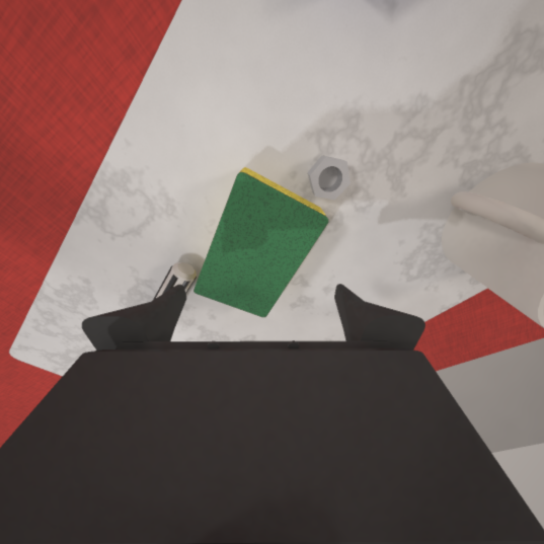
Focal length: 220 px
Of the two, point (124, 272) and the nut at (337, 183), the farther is point (124, 272).
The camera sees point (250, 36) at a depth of 12.5 centimetres.
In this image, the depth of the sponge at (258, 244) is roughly 16.2 centimetres.
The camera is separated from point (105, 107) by 14.5 centimetres.
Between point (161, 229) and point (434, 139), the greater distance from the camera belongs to point (161, 229).
